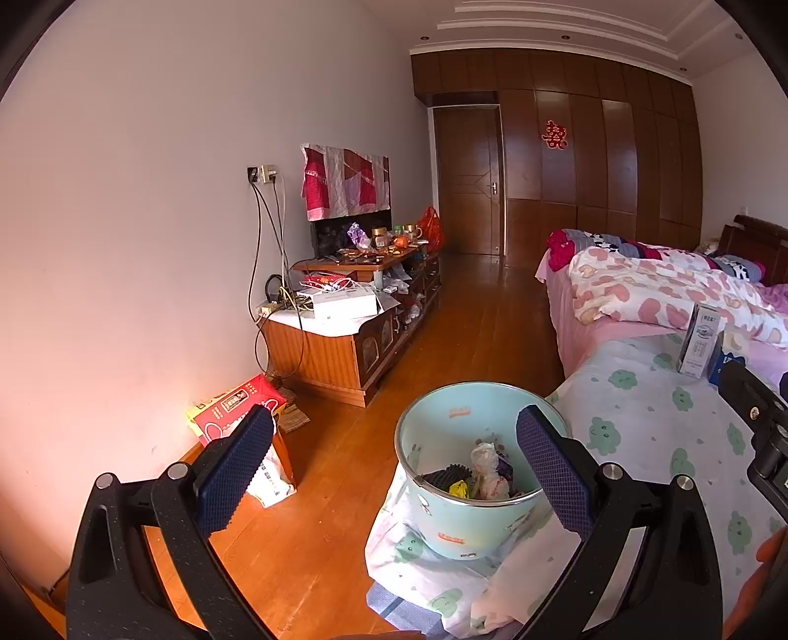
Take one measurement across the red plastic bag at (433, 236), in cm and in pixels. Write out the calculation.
True span ≈ 30.6 cm
Edge pixels: (424, 211), (438, 250)
Span in the image = sqrt((438 - 424)^2 + (250 - 211)^2) = 41 px
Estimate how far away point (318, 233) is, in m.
1.41
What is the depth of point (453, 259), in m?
3.74
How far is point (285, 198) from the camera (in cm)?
135.4
